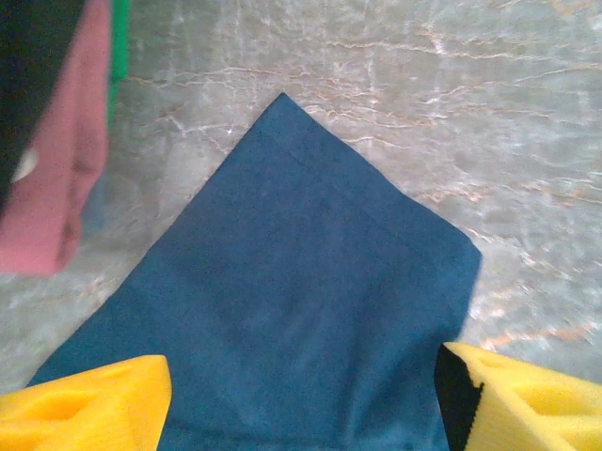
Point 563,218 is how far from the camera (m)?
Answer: 0.231 m.
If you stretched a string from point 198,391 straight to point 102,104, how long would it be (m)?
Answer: 0.156 m.
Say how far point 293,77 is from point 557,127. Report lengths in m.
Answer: 0.169 m.
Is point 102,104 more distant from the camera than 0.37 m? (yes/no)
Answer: No.
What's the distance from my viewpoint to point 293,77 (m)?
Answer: 0.215 m.
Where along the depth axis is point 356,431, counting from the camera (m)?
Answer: 0.212 m.
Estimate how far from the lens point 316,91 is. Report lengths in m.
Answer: 0.216 m.
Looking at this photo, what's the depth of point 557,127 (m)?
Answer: 0.231 m.
